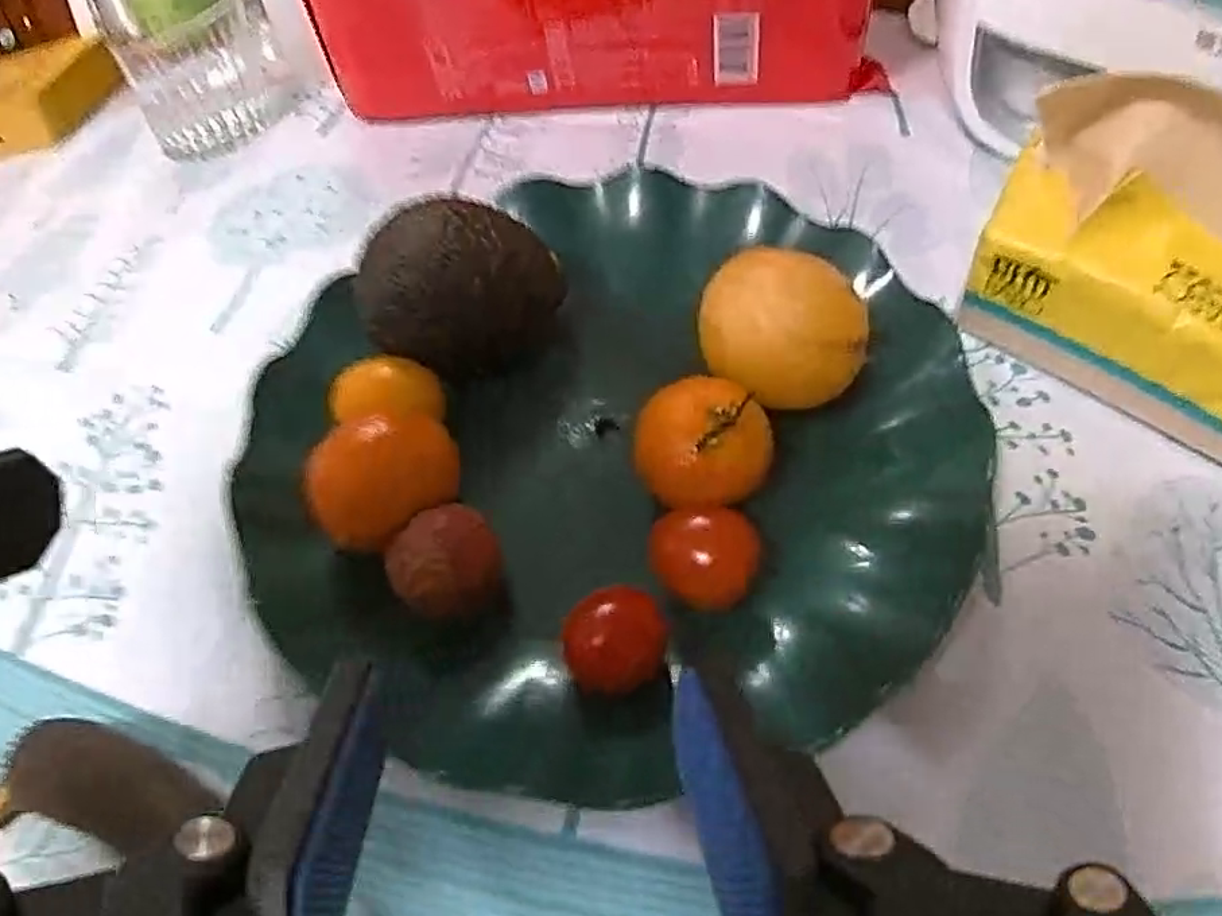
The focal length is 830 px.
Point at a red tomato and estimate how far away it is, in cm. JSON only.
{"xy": [619, 631], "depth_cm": 20.7}
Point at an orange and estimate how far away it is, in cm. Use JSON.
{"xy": [701, 447], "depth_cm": 22.0}
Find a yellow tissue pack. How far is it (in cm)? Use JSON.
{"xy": [1149, 217], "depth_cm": 21.6}
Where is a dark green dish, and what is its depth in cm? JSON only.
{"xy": [873, 508], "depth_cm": 23.2}
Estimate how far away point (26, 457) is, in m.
0.104
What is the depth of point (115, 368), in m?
0.339
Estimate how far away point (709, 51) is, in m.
0.360
